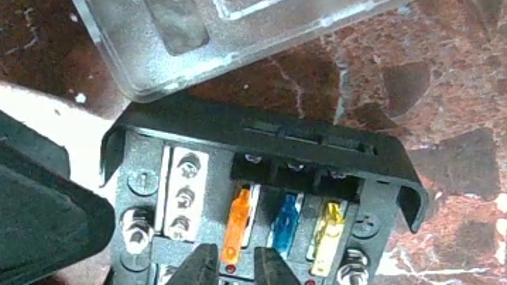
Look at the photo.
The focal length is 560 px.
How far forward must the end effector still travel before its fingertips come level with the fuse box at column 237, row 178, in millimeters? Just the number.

17

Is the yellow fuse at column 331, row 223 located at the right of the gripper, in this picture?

Yes.

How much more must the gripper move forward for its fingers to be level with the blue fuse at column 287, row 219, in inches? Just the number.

0.4

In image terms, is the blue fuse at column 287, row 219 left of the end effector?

No.

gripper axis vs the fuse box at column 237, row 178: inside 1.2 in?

Yes.

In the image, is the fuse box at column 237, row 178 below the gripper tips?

No.

